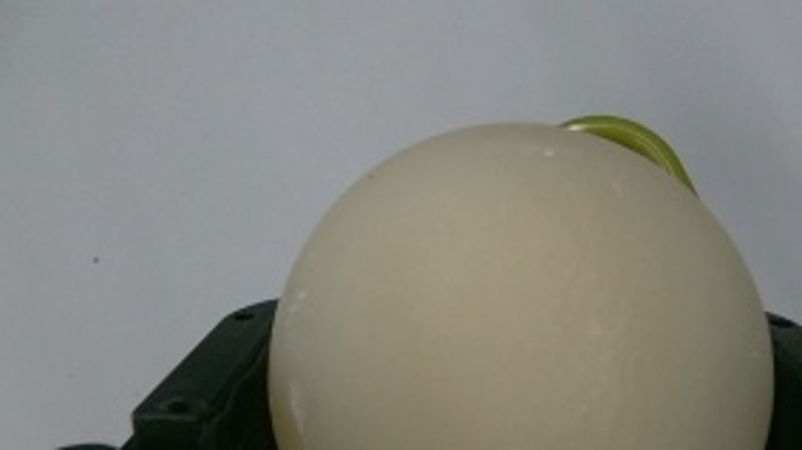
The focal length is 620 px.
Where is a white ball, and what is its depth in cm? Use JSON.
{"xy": [522, 349], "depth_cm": 6.7}
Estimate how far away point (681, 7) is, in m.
0.202
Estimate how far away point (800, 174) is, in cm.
18.5
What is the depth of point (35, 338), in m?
0.192
